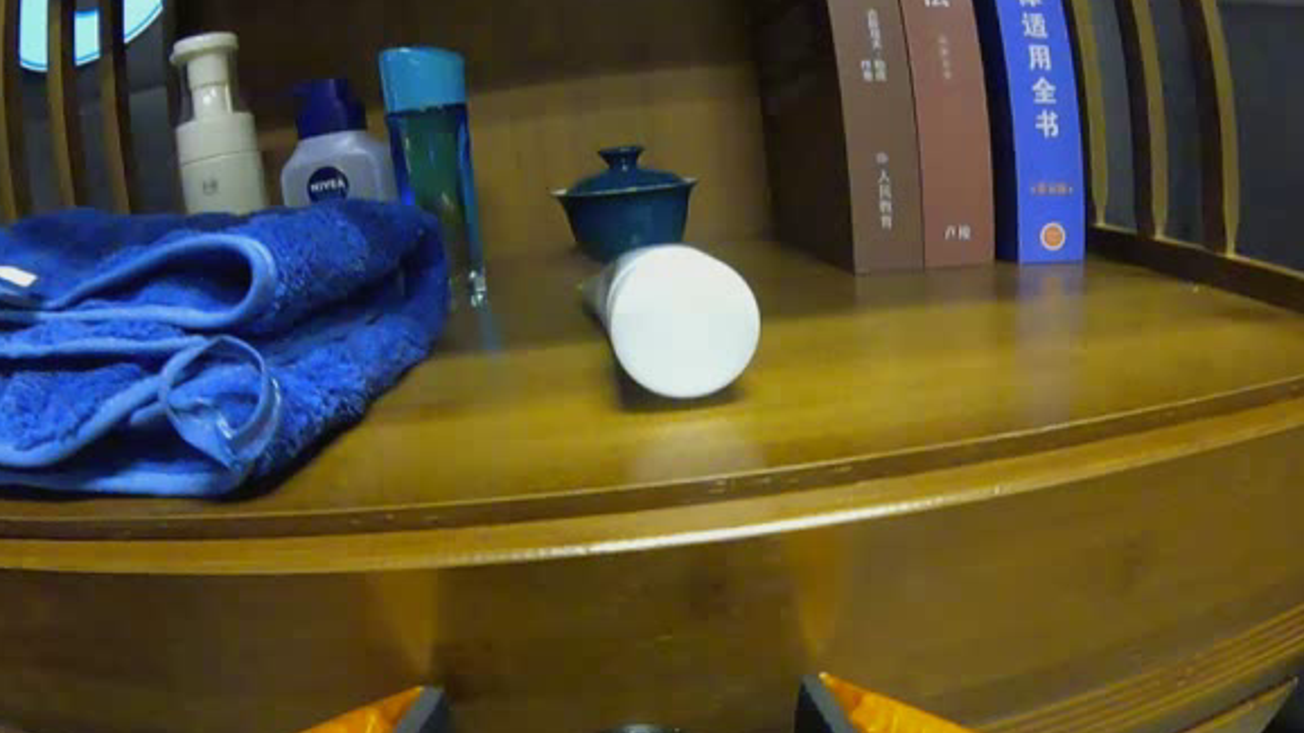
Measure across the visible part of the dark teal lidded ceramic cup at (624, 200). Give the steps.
True size ≈ 6.5 cm
Opposite edges: (568, 218), (693, 180)
Apparent size = √((693 - 568)² + (218 - 180)²) = 131 px
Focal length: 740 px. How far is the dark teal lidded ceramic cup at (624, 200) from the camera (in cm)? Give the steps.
Distance = focal length × true size / apparent size = 740 × 6.5 / 131 = 36.7 cm
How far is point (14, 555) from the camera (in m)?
0.132
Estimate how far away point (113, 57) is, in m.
0.307
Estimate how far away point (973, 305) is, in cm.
24.3
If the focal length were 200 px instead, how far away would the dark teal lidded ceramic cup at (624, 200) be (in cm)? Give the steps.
Distance = focal length × true size / apparent size = 200 × 6.5 / 131 = 9.9 cm
